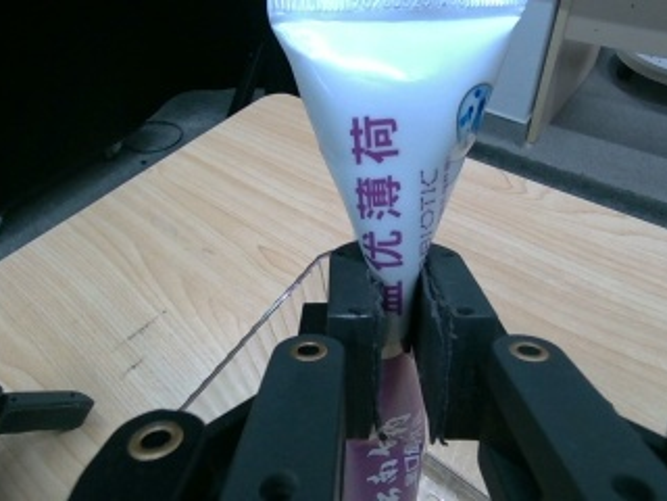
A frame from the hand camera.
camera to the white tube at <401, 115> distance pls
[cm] 7.0 cm.
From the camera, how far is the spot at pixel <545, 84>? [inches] 48.6 in.
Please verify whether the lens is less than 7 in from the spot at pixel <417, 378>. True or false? True.
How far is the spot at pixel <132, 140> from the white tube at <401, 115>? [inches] 68.9 in.
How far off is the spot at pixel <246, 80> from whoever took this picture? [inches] 54.7 in.
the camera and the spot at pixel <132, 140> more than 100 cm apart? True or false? True.
